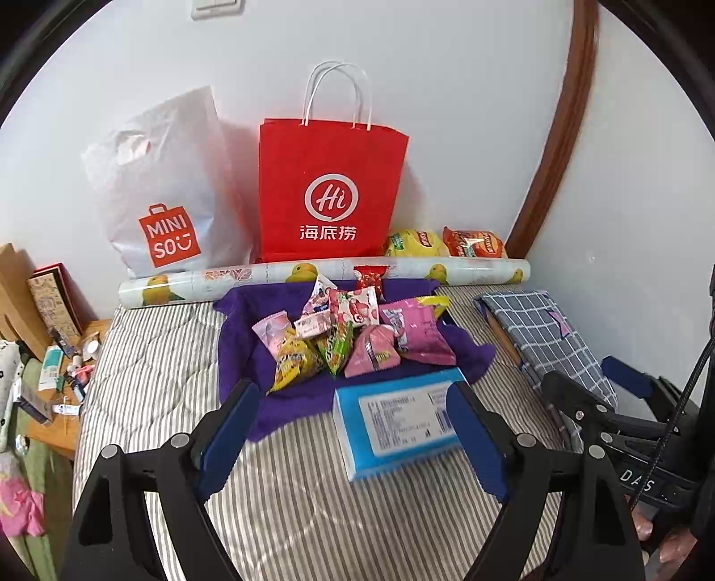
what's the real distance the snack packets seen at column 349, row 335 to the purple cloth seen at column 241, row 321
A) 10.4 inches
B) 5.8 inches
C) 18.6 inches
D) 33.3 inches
B
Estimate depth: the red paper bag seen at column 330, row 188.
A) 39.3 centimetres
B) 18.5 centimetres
A
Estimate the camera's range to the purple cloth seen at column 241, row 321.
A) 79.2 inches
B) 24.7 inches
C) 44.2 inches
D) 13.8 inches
D
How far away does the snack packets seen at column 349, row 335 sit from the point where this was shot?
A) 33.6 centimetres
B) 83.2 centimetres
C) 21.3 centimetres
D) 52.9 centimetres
A
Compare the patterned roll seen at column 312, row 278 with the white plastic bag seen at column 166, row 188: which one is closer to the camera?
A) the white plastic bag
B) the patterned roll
A
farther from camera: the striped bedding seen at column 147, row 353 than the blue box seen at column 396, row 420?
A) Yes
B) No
A
